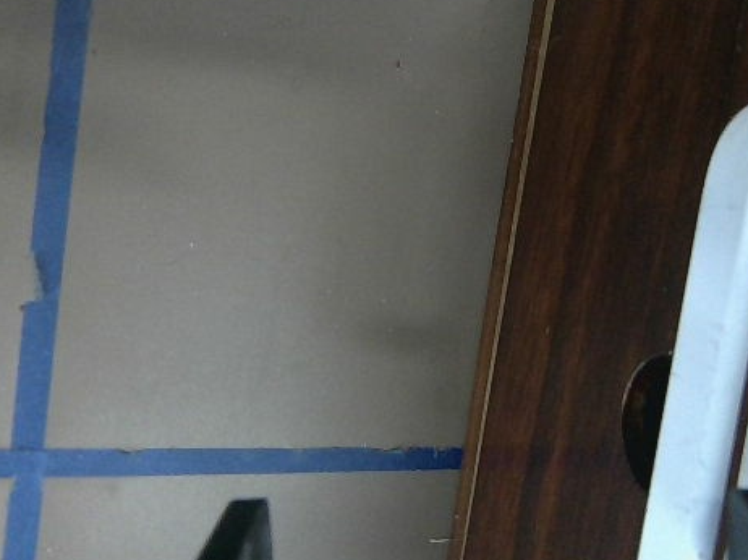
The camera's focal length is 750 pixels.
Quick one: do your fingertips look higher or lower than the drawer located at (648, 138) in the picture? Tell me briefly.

In the picture, the fingertips appear lower than the drawer located at (648, 138).

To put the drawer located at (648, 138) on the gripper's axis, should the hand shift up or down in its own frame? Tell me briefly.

Move the gripper up.

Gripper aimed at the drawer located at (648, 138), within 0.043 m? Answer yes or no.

No

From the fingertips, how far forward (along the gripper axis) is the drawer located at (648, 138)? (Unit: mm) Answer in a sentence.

The gripper's remaining advance to be level with the drawer located at (648, 138) is 69 mm.

